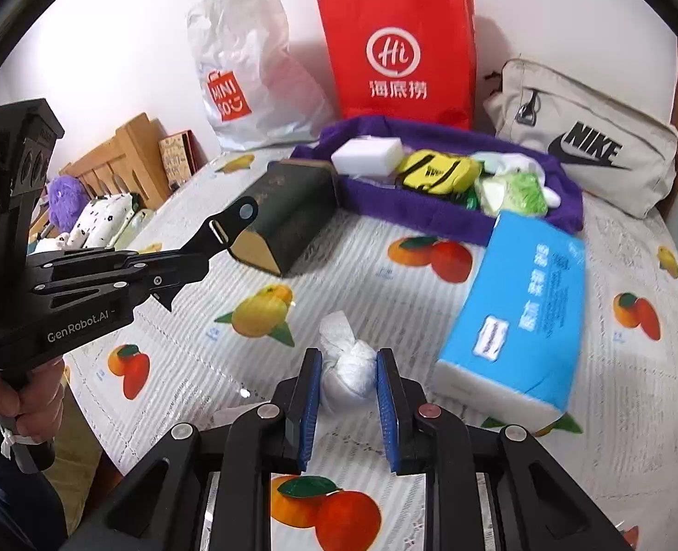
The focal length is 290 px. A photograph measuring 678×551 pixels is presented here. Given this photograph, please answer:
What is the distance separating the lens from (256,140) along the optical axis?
0.469 metres

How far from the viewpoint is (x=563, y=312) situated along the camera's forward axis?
0.138m

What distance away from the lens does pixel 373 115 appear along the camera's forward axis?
42.3 centimetres

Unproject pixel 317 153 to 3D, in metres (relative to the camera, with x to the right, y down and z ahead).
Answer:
(-0.031, -0.170, 0.372)

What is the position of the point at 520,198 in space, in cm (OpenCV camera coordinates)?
(18.6, -8.1, 24.4)

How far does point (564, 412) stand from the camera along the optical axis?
0.106m

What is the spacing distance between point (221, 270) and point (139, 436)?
199mm

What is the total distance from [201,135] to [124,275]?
81.6cm

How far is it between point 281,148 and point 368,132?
0.164 metres

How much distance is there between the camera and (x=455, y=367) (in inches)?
5.50

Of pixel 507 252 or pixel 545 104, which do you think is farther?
pixel 545 104

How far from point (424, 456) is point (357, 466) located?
124 millimetres

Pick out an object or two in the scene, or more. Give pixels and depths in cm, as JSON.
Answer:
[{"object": "fruit-print tablecloth", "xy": [389, 284], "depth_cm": 25.0}, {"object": "blue tissue pack", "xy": [522, 312], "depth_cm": 14.5}]

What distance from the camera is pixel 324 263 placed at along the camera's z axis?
0.279 metres

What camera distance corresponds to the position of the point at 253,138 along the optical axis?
0.466 m

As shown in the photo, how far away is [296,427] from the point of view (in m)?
0.068

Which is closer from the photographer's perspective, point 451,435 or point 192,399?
point 451,435

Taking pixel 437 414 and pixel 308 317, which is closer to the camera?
pixel 437 414
